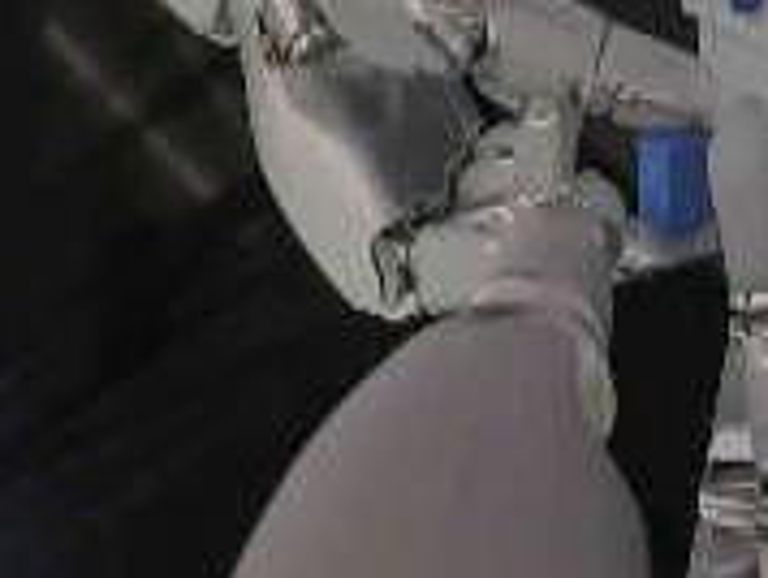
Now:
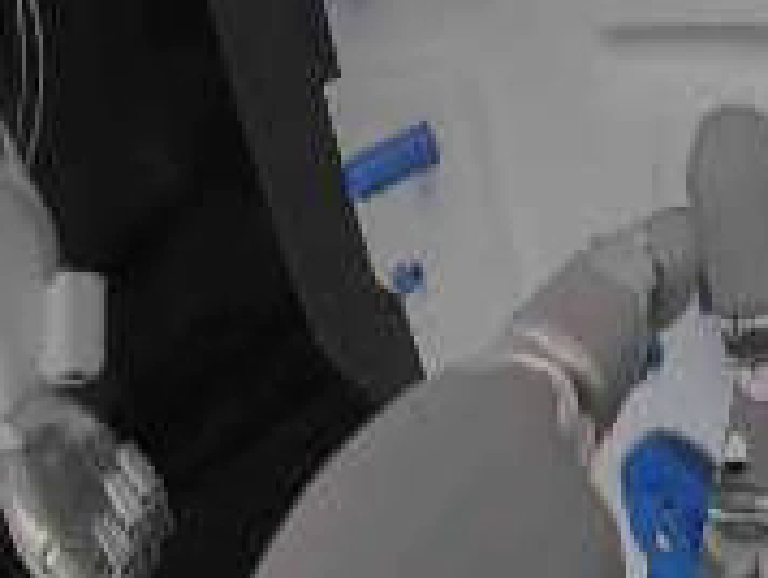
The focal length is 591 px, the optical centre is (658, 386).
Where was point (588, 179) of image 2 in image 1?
out of view
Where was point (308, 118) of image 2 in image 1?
out of view
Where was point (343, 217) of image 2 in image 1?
out of view
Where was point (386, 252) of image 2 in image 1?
out of view
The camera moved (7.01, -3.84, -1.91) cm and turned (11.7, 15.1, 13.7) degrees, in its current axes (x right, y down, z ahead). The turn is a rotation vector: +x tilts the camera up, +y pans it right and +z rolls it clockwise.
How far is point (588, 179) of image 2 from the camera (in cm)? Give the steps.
In image 1: out of view, so can't triangulate
Estimated depth: about 18.3 cm
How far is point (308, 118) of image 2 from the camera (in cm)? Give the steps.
In image 1: out of view, so can't triangulate
Estimated depth: about 30.7 cm
